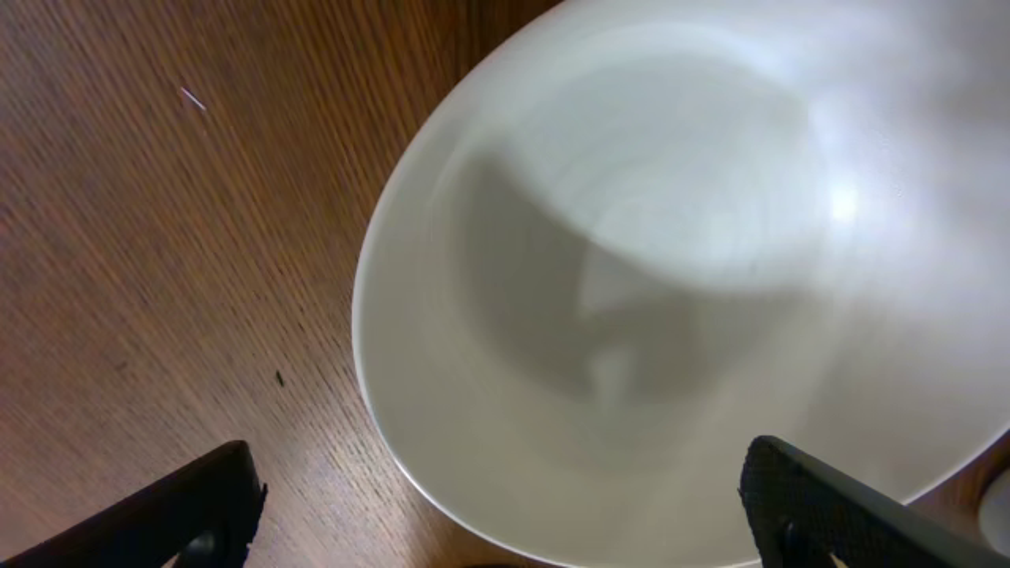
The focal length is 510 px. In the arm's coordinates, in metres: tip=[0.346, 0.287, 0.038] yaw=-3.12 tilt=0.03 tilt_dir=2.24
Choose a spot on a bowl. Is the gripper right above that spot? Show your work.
Bowl: pixel (685, 265)
Where the gripper would land: (500, 328)
Offset right in the image ≈ 0.047 m
Offset up in the image ≈ 0.019 m
Image right, in the arm's axes = (cos(yaw), sin(yaw)) = (cos(-3.12), sin(-3.12)) = (-1.000, -0.022)
Image up, in the arm's axes = (-sin(yaw), cos(yaw)) = (0.022, -1.000)
Move = offset right × image right + offset up × image up = 0.047 × (-1.000, -0.022) + 0.019 × (0.022, -1.000) = (-0.047, -0.020) m
Target = tip + move = (0.346, 0.287) + (-0.047, -0.020) = (0.299, 0.267) m
Distance to move = √((-0.047)² + (-0.020)²) = 0.051 m
Lined up (within 0.02 m)? 0.051 ≥ 0.02, so no
